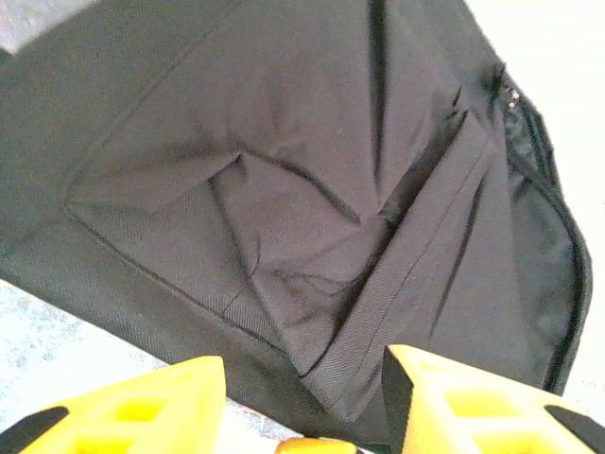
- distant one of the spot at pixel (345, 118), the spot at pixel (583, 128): spot at pixel (583, 128)
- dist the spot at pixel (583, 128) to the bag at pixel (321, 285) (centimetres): 51.1
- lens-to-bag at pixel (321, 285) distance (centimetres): 19.0
